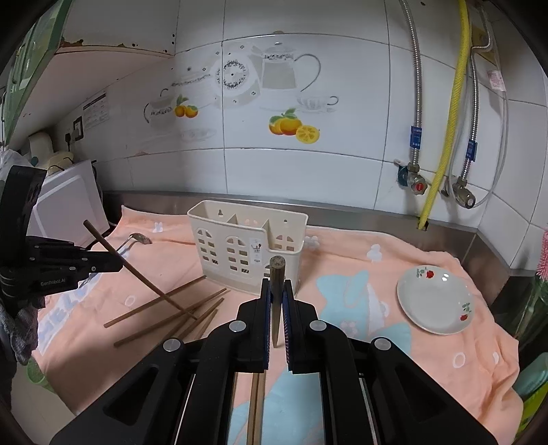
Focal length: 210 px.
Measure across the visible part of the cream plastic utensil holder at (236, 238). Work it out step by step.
True span ≈ 15.4 cm
Opposite edges: (236, 289), (249, 205)
Span in the image = √((249 − 236)² + (289 − 205)²) = 85 px
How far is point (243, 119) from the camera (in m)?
0.381
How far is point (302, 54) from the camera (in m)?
0.285
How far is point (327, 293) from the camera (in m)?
0.374
